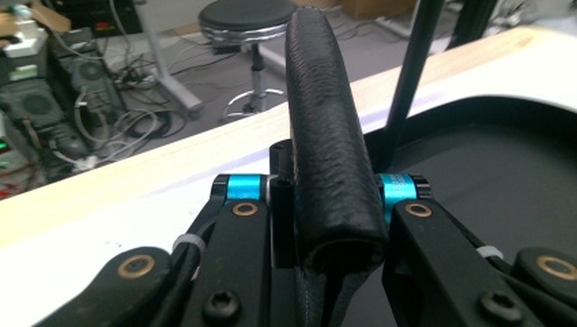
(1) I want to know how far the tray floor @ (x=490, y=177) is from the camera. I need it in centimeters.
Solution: roughly 21.8 cm
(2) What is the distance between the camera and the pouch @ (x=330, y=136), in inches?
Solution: roughly 3.3 in
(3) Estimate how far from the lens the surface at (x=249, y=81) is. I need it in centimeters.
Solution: roughly 161.0 cm
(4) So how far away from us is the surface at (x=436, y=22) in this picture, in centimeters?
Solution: roughly 15.2 cm
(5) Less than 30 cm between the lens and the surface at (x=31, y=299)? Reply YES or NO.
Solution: YES
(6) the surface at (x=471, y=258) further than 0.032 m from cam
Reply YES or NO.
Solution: YES
